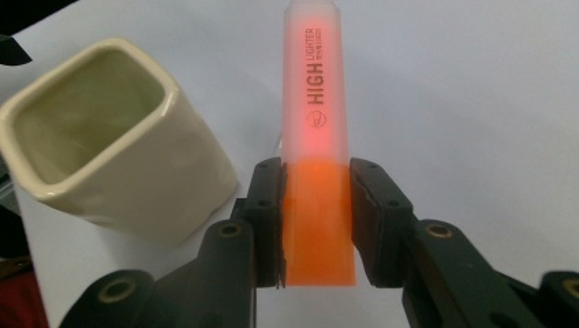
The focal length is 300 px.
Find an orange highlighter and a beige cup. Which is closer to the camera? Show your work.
Orange highlighter: at (318, 249), depth ≈ 8.5 cm
Beige cup: at (115, 156), depth ≈ 13.0 cm
Depths: 8.5 < 13.0
Closer: orange highlighter
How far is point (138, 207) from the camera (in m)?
0.157
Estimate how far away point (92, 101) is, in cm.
18.3
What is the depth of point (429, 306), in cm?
6.1
